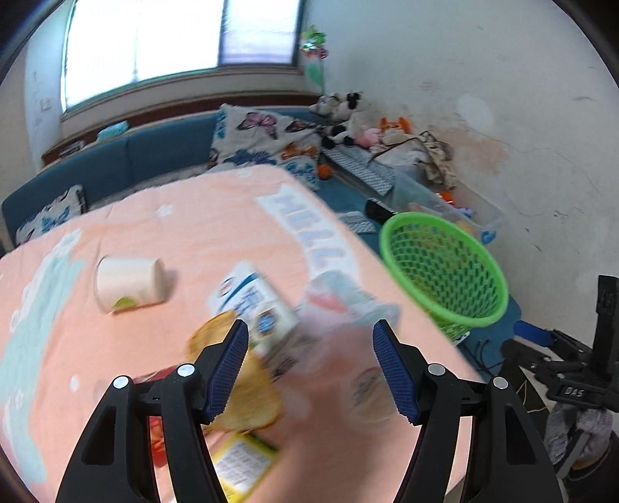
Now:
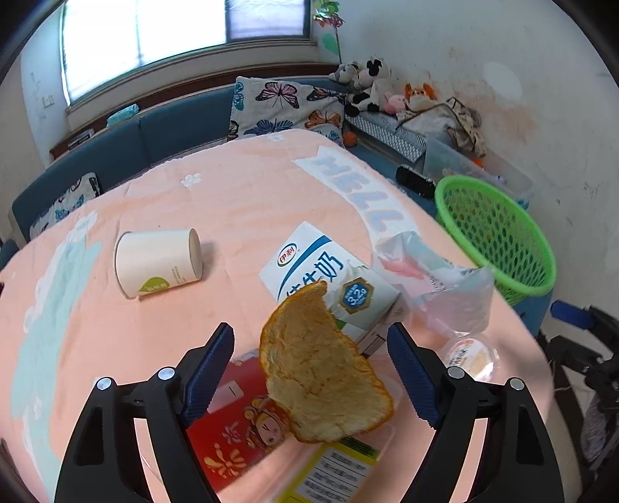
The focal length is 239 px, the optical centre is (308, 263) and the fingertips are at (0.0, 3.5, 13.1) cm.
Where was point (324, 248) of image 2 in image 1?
[252, 283]
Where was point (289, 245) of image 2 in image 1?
[229, 279]
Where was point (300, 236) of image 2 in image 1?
[238, 273]
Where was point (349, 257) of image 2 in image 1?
[269, 292]
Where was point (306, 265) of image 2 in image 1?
[238, 297]
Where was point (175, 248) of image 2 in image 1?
[143, 275]
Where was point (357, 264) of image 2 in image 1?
[273, 298]
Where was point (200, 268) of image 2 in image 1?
[163, 292]
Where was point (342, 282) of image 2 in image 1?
[259, 312]
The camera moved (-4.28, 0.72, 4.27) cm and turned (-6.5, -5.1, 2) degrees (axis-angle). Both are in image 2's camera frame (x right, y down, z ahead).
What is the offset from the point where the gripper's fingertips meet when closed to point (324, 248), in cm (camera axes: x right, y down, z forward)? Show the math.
Same point in image 1: (252, 283)
Lens distortion: small
With the camera's turn undone = (252, 283) rotated by (6.5, 5.1, -2) degrees = (274, 257)
Parallax in x = 274 - 324 = -50 px
Pixels from centre = 274 - 308 = -34 px
Depth = (focal length * move right - pixels from centre * move ahead) / parallax = (239 * (-4.28) - (-34) * 4.27) / (-50) = (-1022.92 - (-145.18)) / (-50) = -877.74 / (-50) = 17.6 cm
Right of the camera = (x - centre x) * depth / focal length = (324 - 308) * 17.6 / 239 = 1.2 cm
Down from the camera = (y - centre y) * depth / focal length = (248 - 263) * 17.6 / 239 = -1.1 cm
From the fingertips = (right, down, depth) - fingertips = (1.2, -1.1, 17.6) - (0.0, 3.5, 13.1) = (1.2, -4.6, 4.5) cm
Between the fingers? no
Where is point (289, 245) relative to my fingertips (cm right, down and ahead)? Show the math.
Same point in image 1: (229, 279)
Lens distortion: too large to triangulate
Depth by eye ~ 19.3 cm
Right of the camera = (x - centre x) * depth / focal length = (289 - 308) * 19.3 / 239 = -1.5 cm
Down from the camera = (y - centre y) * depth / focal length = (245 - 263) * 19.3 / 239 = -1.5 cm
From the fingertips = (right, down, depth) - fingertips = (-1.5, -1.5, 19.3) - (0.0, 3.5, 13.1) = (-1.5, -5.0, 6.2) cm
Between the fingers? no
